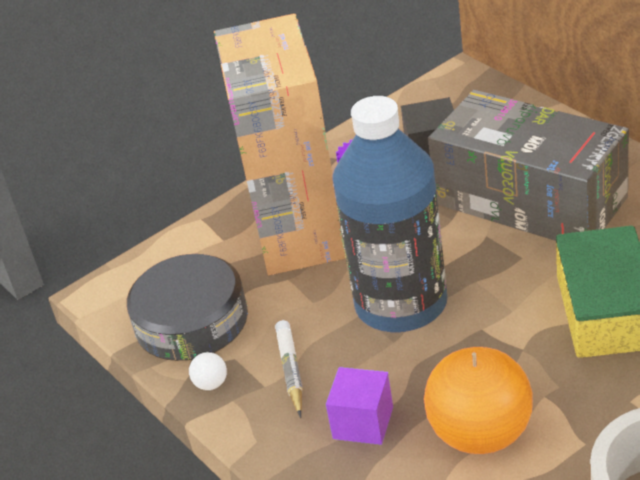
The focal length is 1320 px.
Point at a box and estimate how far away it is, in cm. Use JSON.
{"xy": [282, 142], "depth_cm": 93.0}
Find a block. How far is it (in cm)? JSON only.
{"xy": [360, 405], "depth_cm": 84.4}
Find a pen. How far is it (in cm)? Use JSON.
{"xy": [290, 364], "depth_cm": 91.4}
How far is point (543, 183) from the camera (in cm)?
95.8
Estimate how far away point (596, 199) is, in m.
0.958
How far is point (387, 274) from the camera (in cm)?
90.3
